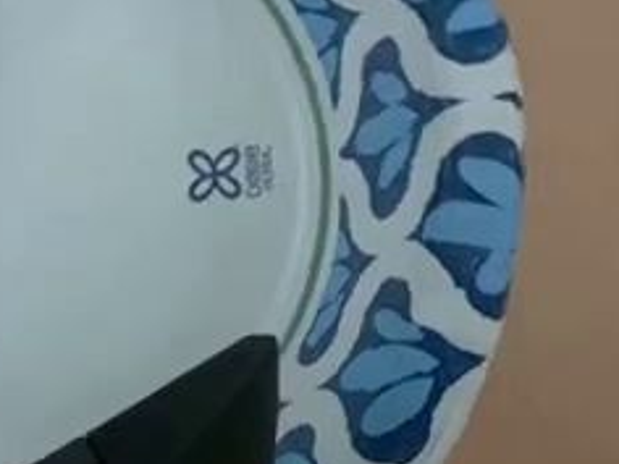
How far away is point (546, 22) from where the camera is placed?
18.5cm

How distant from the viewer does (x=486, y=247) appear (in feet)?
0.431

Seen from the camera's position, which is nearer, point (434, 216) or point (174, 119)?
point (434, 216)

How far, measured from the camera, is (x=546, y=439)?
0.547 ft

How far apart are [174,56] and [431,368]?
0.306 ft

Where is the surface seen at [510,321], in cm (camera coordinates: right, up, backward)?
(4.1, -1.8, -17.2)

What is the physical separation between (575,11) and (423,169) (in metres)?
0.072

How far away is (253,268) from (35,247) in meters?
0.044

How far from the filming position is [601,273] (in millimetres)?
173

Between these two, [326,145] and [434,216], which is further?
[326,145]

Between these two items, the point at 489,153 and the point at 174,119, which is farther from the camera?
the point at 174,119

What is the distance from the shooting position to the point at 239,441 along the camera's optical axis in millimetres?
86

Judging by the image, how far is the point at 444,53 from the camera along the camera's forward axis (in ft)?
0.454

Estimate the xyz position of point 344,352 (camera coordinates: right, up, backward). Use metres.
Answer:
(0.006, -0.020, -0.144)

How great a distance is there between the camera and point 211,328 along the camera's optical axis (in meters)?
0.174

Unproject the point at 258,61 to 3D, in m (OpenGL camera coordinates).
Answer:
(-0.011, 0.037, -0.184)

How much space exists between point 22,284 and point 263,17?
0.074 metres

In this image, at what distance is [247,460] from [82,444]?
0.064 ft

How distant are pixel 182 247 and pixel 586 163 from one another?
8.7 centimetres

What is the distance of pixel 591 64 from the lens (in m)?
0.183

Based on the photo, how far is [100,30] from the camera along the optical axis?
0.184 meters
